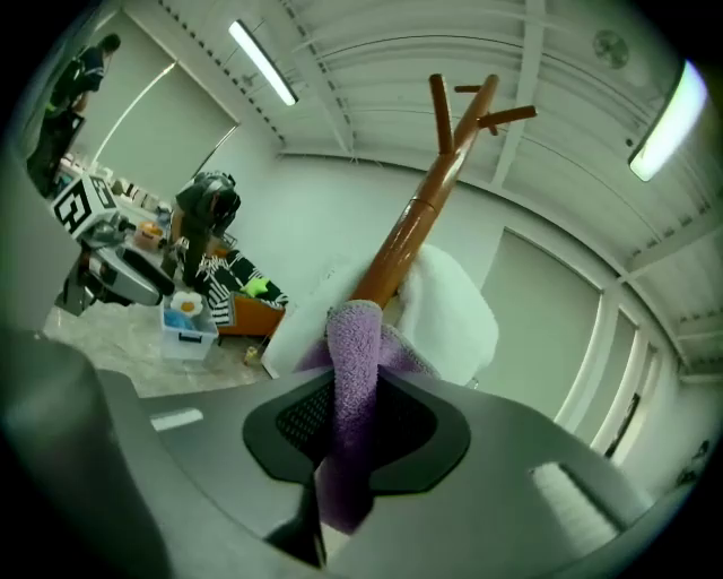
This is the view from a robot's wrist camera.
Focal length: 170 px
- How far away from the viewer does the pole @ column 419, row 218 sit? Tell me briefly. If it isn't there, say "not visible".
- 0.15 m from the camera.
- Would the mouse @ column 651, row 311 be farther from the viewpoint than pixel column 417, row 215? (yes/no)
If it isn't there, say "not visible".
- not visible
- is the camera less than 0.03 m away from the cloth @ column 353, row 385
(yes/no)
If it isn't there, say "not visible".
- No.
